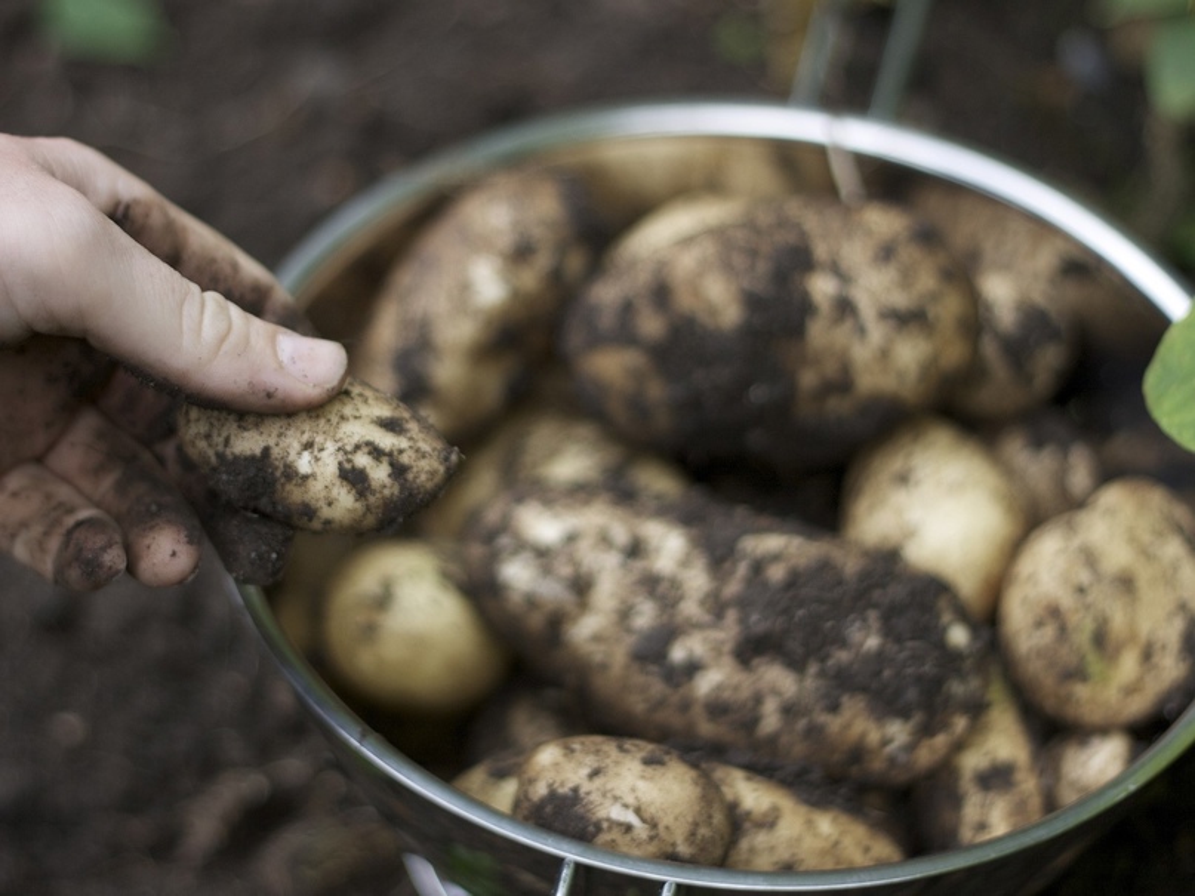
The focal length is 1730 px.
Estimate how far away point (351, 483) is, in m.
0.382
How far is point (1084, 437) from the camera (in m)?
0.507
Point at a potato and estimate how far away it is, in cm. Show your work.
Location: (730, 631)
Endpoints: (473, 551), (979, 702)
Size in the image = sqrt((979 - 473)**2 + (702 - 551)**2) = 528 px
True size ~ 13.3 cm
Distance from the camera = focal length * true size / size in the image = 1730 * 13.3 / 528 = 43.6 cm
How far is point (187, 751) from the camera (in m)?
0.565
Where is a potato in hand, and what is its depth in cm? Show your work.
Location: (323, 459)
Endpoints: (184, 450), (453, 468)
Size in the image = sqrt((453 - 184)**2 + (468 - 450)**2) = 270 px
True size ~ 6.0 cm
Distance from the camera = focal length * true size / size in the image = 1730 * 6.0 / 270 = 38.4 cm
